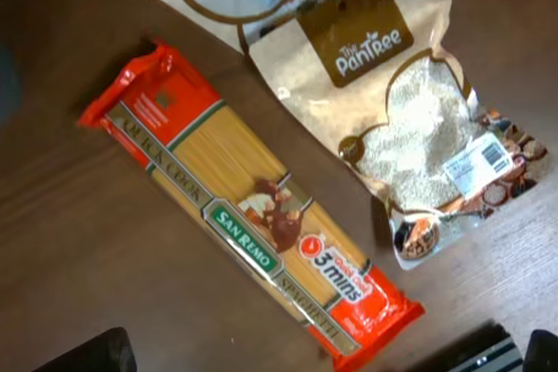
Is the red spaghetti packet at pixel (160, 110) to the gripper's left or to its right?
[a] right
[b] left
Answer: b
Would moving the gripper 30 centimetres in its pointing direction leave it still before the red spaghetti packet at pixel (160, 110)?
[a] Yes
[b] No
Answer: b
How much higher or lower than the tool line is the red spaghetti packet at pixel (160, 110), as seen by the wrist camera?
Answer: up by 1.2 centimetres
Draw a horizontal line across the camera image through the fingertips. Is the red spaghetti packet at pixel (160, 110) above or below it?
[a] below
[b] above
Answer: b
